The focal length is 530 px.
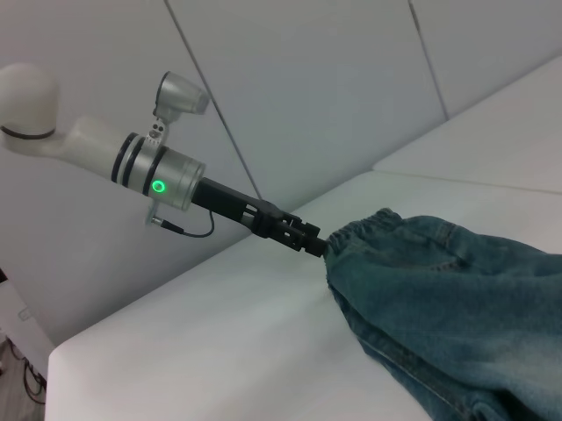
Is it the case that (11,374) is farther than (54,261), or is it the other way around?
(11,374)

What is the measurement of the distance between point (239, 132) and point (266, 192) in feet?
0.365

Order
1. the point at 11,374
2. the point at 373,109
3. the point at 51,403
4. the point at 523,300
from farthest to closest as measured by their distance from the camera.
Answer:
the point at 11,374
the point at 373,109
the point at 51,403
the point at 523,300

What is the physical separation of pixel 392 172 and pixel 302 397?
49.8 centimetres

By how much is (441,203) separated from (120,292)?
505 mm

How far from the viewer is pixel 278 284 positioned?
65.0cm

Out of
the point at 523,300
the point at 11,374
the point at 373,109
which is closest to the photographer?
the point at 523,300

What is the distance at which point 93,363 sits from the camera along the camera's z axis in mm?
674

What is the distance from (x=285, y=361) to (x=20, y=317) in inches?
45.53

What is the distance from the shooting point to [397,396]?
389 mm

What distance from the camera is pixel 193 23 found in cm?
80.4

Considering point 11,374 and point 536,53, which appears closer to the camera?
point 536,53

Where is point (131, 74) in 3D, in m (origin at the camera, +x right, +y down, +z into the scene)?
(-0.228, -0.201, 0.786)

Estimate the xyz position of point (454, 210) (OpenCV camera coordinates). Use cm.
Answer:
(19.7, -0.1, 62.8)

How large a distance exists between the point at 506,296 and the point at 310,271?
0.865 feet

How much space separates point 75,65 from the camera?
0.758m

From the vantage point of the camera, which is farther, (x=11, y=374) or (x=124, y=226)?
(x=11, y=374)

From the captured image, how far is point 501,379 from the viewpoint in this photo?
1.177ft

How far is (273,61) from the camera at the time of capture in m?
0.855

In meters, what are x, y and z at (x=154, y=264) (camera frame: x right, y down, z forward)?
(-0.211, 0.084, 0.850)

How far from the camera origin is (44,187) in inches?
29.85

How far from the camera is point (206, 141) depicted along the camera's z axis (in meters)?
0.839

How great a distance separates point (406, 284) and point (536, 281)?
108 millimetres
